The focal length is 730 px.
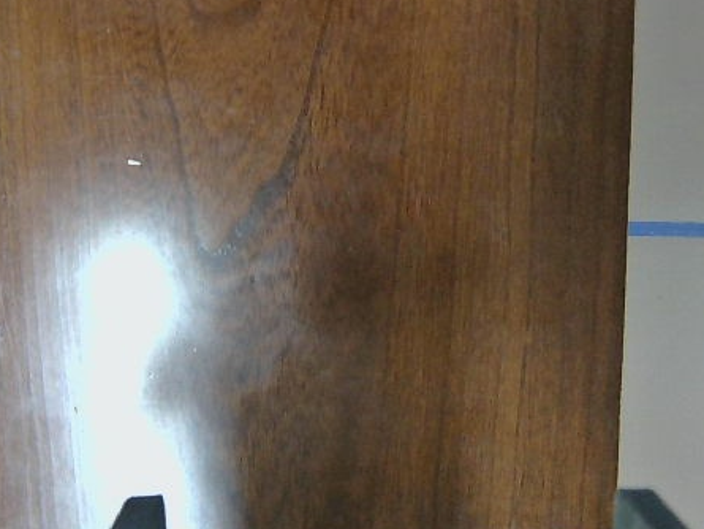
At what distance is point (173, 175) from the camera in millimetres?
274

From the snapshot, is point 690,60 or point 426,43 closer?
point 426,43

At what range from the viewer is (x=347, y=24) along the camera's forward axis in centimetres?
27.1

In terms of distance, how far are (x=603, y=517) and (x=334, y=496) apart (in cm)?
10.7

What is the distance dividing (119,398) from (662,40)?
412 mm

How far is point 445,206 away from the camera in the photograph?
280 mm

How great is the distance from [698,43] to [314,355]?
1.208ft

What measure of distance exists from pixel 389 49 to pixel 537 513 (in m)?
0.189

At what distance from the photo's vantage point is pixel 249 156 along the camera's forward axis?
10.81 inches

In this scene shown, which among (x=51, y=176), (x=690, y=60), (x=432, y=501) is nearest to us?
(x=51, y=176)

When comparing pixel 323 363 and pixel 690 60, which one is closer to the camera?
pixel 323 363

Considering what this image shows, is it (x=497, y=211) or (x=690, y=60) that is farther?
(x=690, y=60)

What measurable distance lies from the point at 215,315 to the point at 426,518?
11.5cm

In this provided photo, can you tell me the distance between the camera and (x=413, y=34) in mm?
273

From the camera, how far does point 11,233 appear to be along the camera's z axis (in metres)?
0.273

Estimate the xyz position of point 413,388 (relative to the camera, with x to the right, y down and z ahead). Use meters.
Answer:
(0.024, 0.048, 0.287)

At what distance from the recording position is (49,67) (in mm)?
267

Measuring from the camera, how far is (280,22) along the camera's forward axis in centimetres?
27.0

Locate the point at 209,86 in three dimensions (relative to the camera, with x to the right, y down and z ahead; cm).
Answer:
(-5.3, -6.7, 27.1)

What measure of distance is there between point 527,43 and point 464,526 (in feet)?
0.617

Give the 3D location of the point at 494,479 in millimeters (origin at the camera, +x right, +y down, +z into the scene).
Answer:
(56, 84, 292)

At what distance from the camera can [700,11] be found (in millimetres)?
488

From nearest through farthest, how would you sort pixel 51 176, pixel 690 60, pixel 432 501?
pixel 51 176, pixel 432 501, pixel 690 60
